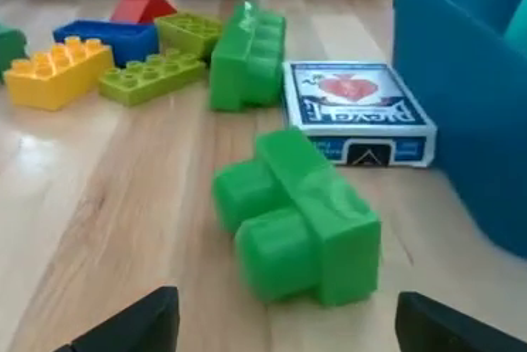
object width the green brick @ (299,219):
4.2 cm
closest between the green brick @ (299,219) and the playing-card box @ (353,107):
the green brick
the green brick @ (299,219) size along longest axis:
6.2 cm
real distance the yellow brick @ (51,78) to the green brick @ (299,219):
18.9 cm
